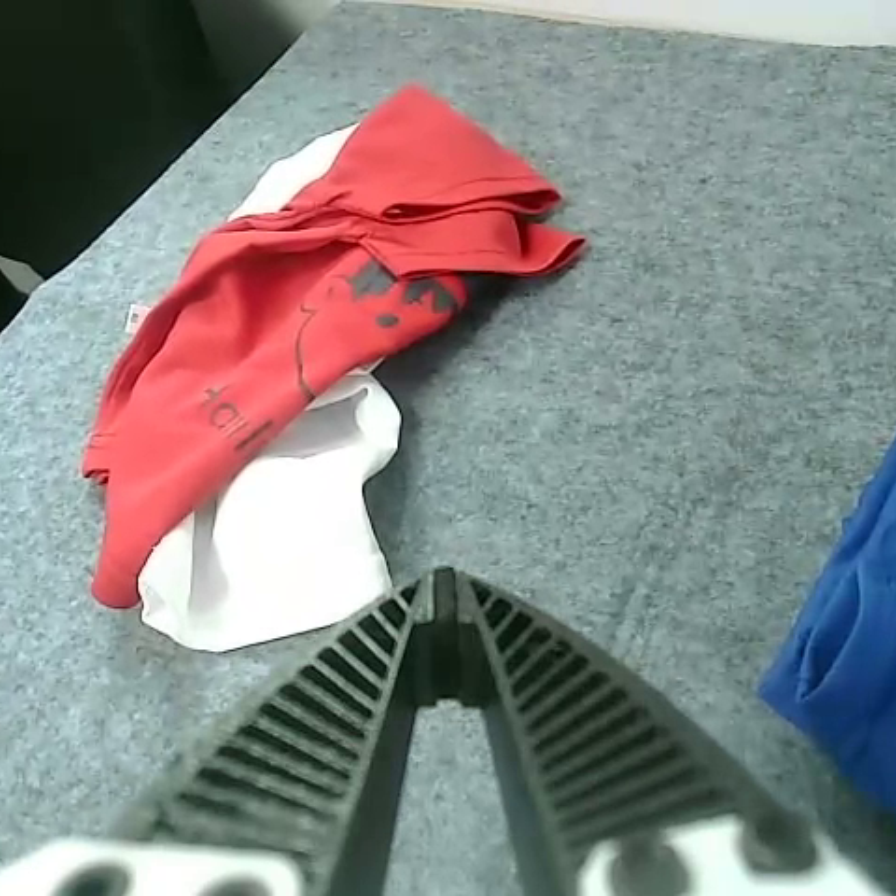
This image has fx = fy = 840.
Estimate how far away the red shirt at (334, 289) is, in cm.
39.9
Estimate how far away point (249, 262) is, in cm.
39.0
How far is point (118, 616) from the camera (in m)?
0.34
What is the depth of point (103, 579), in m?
0.32
